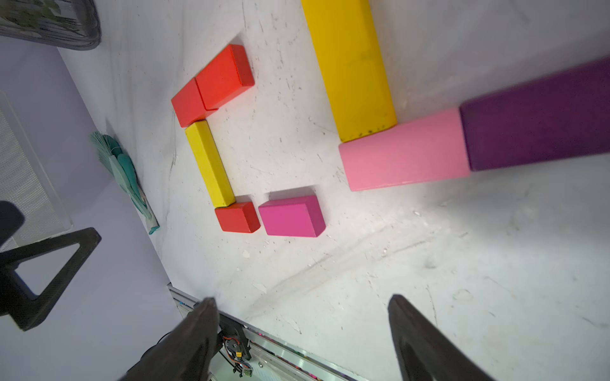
The surface at 325,180 is less than 40 centimetres from camera, true?

Yes.

Estimate the distance between the camera and the surface at 330,134. Roughly is fine.

About 15 centimetres.

What's the camera depth reading for the surface at 372,81? Roughly is fine.

About 11 centimetres.

I want the depth gap: how far behind the surface at 154,184 is the surface at 63,77? Roughly is fine.

About 12 centimetres.

Between the surface at 330,134 and the surface at 154,184, how far is it? Roughly is fine.

About 40 centimetres.

Find the real distance, not the image one, between the surface at 305,103 and the surface at 63,77. Roughly is fine.

About 74 centimetres.

